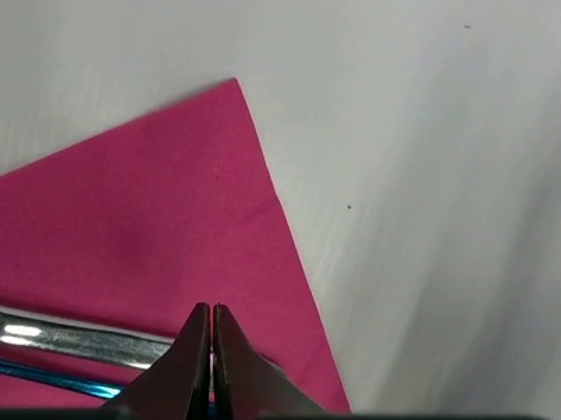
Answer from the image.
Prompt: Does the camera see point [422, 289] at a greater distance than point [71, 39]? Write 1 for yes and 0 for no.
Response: 1

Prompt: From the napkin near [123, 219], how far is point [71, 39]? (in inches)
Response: 2.1 inches.

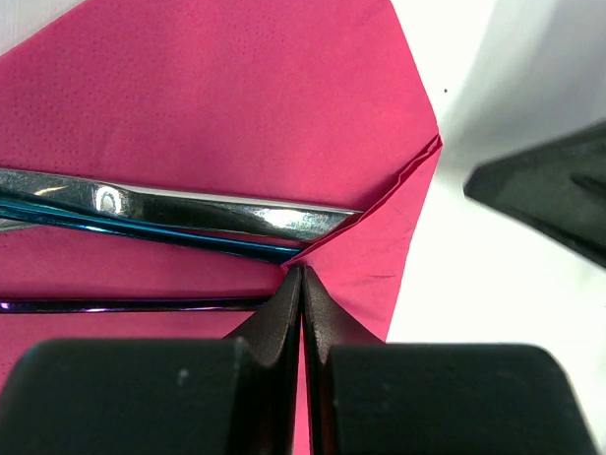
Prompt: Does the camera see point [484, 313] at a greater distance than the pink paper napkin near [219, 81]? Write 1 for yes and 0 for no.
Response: 1

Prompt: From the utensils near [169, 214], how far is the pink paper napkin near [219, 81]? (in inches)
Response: 1.7 inches.

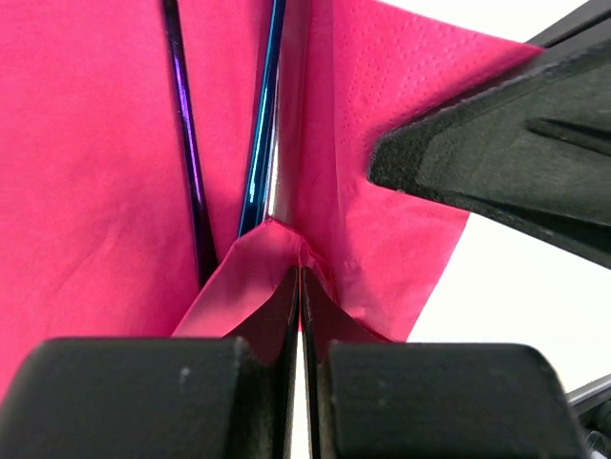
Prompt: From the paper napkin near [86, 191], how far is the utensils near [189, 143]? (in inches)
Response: 1.4 inches.

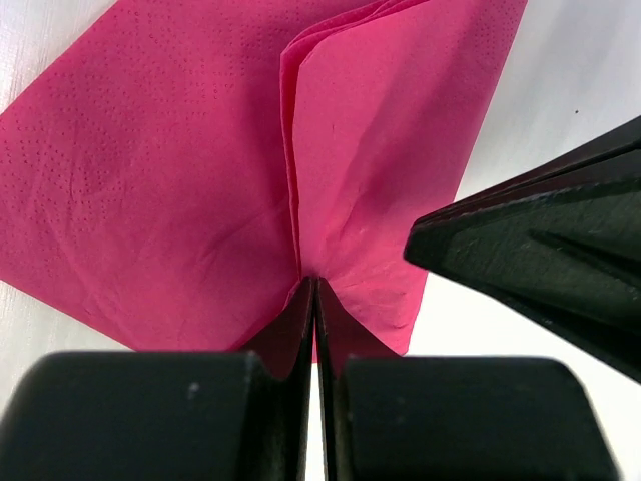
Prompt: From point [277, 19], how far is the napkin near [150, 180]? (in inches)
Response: 2.5 inches.

